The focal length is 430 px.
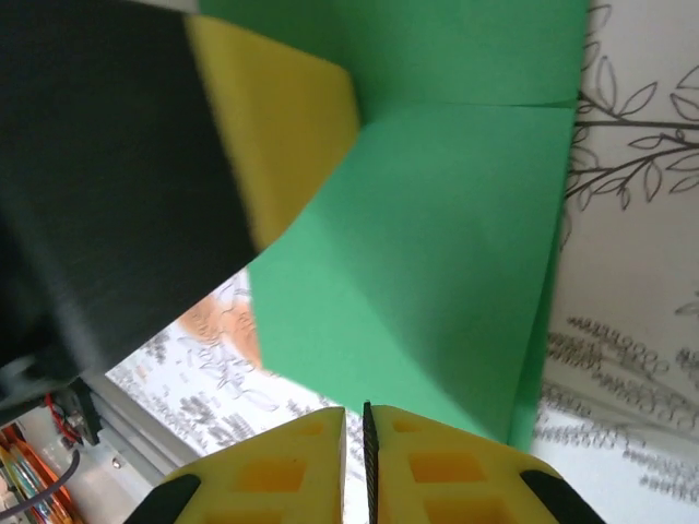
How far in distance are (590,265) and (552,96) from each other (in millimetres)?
32

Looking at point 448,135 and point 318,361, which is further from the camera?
point 318,361

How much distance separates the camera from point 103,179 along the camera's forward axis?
0.190 ft

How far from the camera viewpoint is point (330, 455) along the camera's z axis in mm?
67

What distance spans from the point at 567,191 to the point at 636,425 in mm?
50

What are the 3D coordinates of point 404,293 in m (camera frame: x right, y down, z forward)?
(0.013, 0.008, 0.108)

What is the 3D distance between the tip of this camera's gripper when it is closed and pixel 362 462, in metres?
0.07

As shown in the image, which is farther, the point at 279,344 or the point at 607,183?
the point at 279,344

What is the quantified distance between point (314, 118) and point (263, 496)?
0.06 metres

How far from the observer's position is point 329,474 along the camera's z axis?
0.06 m

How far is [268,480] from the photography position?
7.1 cm

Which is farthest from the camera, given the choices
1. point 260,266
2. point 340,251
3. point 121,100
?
point 260,266

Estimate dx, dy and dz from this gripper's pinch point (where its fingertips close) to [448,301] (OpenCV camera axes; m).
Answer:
(0.022, -0.026, 0.008)

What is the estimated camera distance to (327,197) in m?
0.11

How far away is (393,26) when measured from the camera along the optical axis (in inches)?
3.31

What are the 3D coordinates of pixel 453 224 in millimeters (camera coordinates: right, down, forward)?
(22, -8, 93)

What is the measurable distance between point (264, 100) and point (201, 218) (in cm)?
2.1

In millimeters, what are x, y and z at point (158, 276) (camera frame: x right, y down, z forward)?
(-30, 2, 66)

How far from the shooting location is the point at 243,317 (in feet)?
0.52

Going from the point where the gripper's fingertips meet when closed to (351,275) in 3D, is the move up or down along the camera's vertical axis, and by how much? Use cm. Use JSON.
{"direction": "up", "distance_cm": 3.2}

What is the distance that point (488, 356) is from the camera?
3.94 inches

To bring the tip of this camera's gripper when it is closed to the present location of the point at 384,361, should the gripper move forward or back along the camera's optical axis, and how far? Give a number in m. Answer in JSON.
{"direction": "forward", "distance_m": 0.029}

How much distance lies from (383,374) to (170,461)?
23.2 centimetres

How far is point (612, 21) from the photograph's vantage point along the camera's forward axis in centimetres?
6.4

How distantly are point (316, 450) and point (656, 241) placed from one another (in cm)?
6.7

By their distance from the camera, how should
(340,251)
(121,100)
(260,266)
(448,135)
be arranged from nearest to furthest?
(121,100) < (448,135) < (340,251) < (260,266)

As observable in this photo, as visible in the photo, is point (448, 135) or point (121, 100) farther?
point (448, 135)
